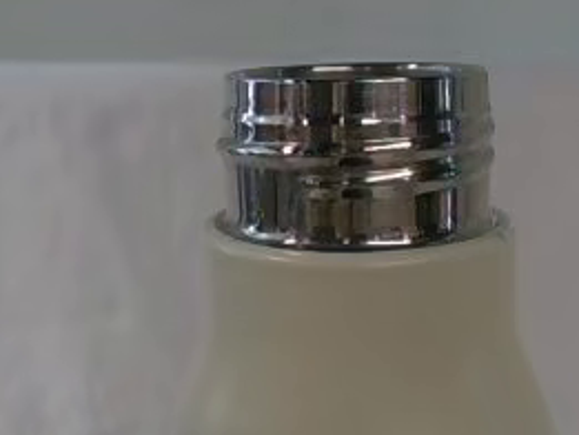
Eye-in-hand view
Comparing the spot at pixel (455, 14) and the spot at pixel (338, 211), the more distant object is the spot at pixel (455, 14).
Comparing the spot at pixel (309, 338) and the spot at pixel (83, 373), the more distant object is the spot at pixel (83, 373).
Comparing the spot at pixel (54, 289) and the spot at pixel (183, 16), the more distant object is the spot at pixel (183, 16).
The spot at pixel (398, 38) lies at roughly 71.3 cm from the camera.
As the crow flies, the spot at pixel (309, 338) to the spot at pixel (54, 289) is 44.3 cm.
